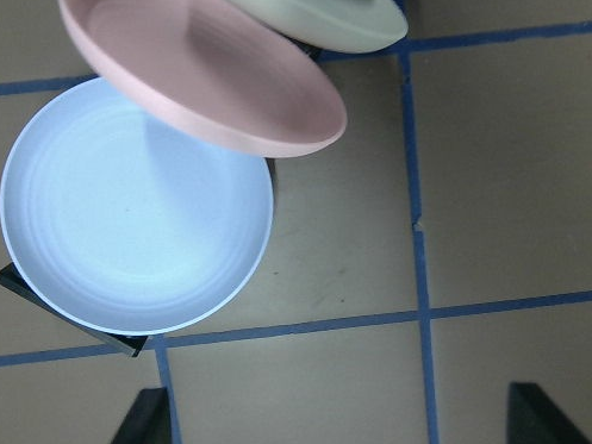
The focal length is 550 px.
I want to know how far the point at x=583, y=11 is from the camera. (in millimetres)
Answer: Roughly 454 millimetres
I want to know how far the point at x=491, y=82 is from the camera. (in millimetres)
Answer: Roughly 463 millimetres
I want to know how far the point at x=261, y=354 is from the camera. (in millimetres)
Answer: Roughly 505 millimetres
